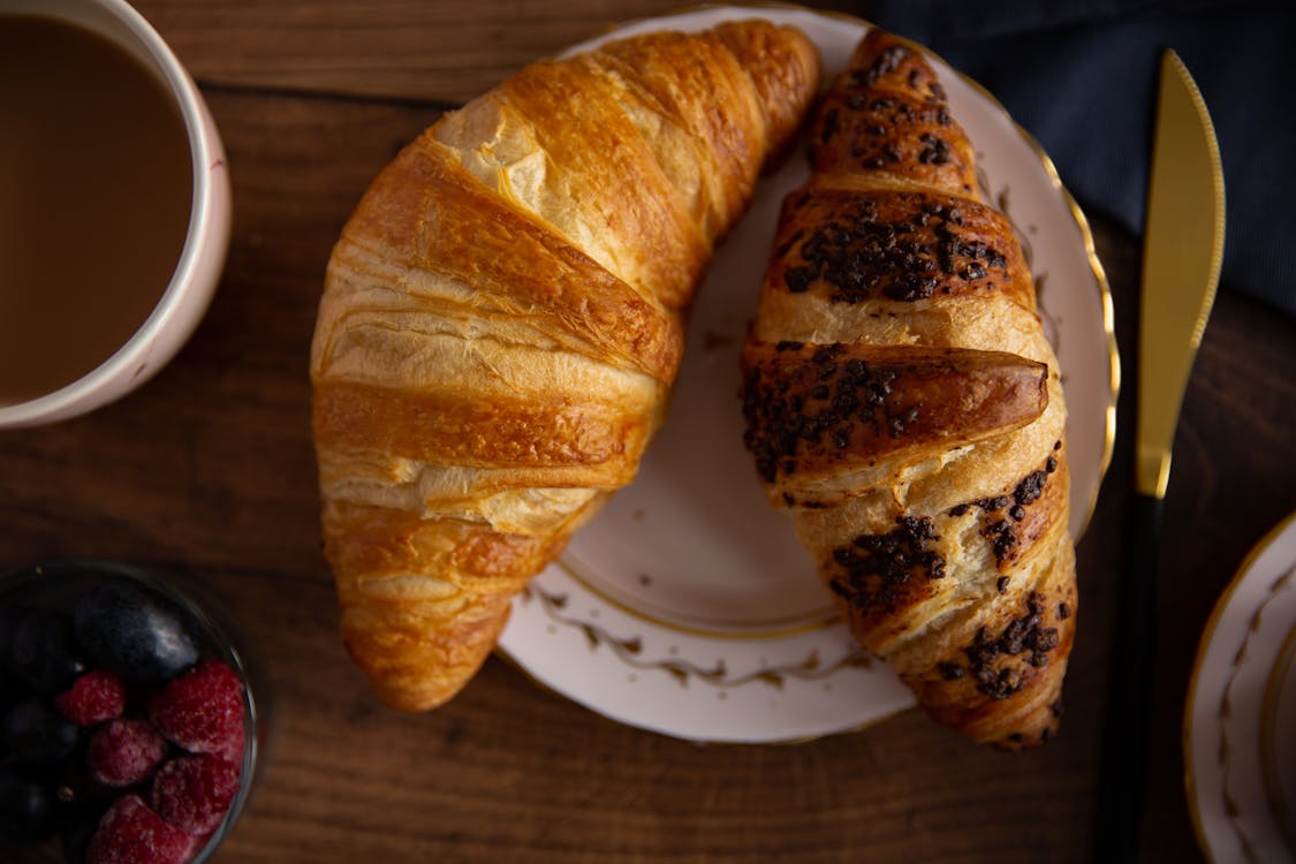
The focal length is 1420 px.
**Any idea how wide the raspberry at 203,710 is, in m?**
0.019 m

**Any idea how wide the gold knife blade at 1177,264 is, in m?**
0.016 m

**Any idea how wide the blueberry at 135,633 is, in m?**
0.018 m

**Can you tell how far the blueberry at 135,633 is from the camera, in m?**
0.291 m

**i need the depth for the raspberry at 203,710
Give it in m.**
0.292 m

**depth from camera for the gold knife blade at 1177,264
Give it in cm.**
32.4 cm

